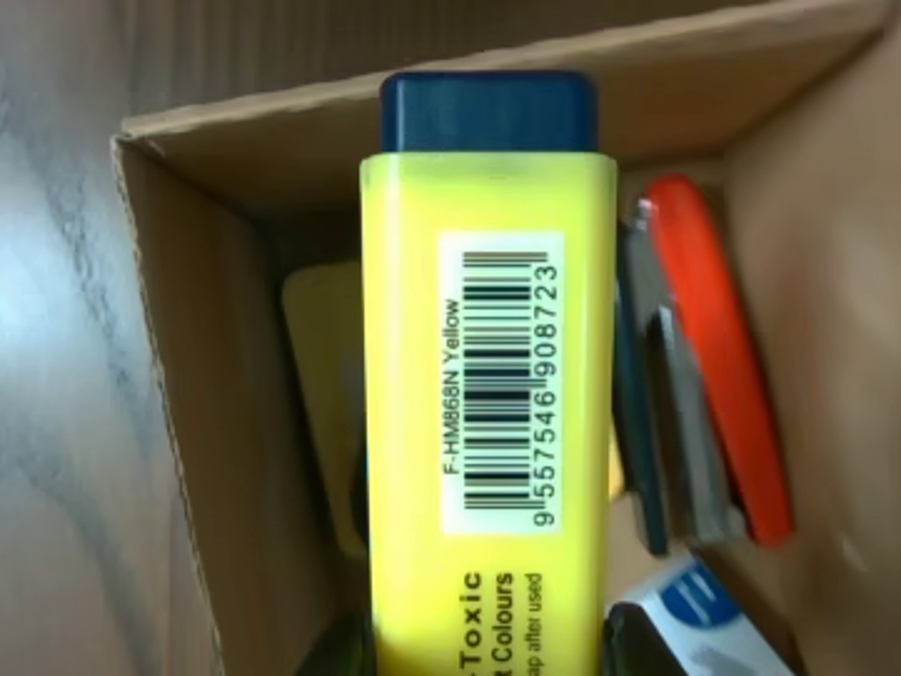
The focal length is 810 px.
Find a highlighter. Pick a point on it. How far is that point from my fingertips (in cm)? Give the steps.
Where the fingertips would meet: at (474, 675), depth: about 9.5 cm
Highlighter: at (487, 183), depth: about 7.2 cm
Ahead = object depth - fingertip depth = 7.2 - 9.5 = -2.3 cm
Right of the fingertips: about 0.1 cm
Down from the fingertips: about -5.2 cm
Total distance = sqrt(ahead^2 + right^2 + down^2) = sqrt((-2.3)^2 + 0.1^2 + (-5.2)^2) = 5.7 cm
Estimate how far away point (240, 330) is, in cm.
18.5
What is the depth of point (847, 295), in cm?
17.3
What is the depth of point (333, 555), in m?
0.230
